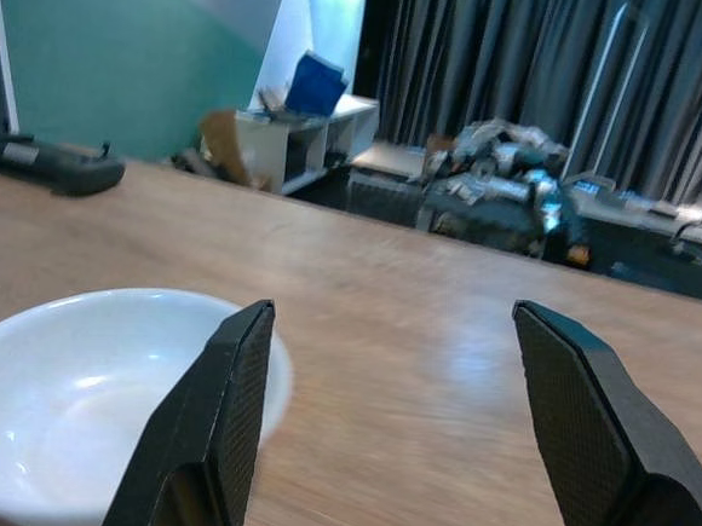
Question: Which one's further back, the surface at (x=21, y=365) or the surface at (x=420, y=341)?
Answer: surface at (x=420, y=341)

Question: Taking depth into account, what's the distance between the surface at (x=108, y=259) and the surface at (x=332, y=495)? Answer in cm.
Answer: 30.7

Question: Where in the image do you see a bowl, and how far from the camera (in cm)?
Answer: (x=85, y=393), 27.2 centimeters

